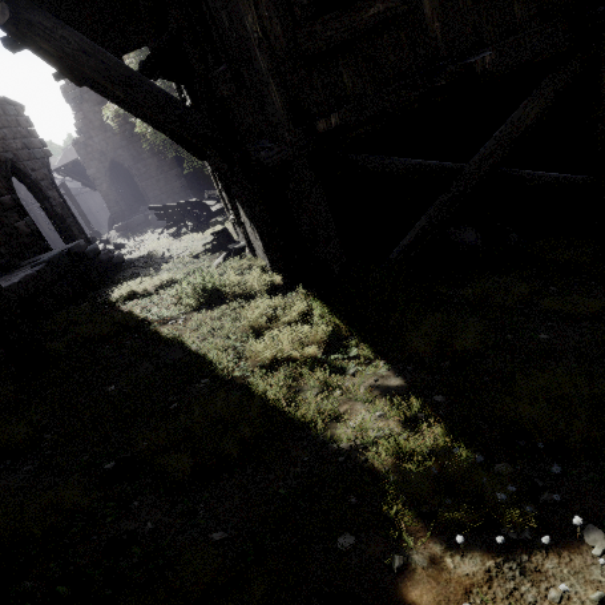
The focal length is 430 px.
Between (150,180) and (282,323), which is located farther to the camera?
(150,180)

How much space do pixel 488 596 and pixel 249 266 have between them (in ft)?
27.3

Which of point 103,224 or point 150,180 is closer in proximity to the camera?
point 150,180

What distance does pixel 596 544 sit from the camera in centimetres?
204

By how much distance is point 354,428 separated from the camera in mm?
3383

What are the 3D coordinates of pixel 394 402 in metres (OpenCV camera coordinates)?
(0.80, 0.88, 3.67)

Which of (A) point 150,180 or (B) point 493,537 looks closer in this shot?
(B) point 493,537

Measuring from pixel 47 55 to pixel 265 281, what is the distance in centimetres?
528

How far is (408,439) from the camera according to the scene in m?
2.93

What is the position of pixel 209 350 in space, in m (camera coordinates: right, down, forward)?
(-1.14, 0.61, 5.21)

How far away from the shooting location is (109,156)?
100ft

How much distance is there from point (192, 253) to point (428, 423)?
1111 cm

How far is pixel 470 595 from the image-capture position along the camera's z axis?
1.93m

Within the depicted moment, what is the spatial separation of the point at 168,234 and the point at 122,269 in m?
6.51

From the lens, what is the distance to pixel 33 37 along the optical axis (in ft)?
20.0

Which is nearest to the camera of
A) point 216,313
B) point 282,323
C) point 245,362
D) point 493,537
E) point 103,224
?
point 493,537

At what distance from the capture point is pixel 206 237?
15.2m

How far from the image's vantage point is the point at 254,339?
5197 millimetres

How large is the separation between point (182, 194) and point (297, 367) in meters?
30.2

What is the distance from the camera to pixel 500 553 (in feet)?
6.77

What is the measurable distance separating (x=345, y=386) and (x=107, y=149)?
3198cm

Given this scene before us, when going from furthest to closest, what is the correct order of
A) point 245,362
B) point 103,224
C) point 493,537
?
point 103,224, point 245,362, point 493,537

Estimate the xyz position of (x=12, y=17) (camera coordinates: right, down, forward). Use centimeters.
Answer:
(-379, -370, 581)
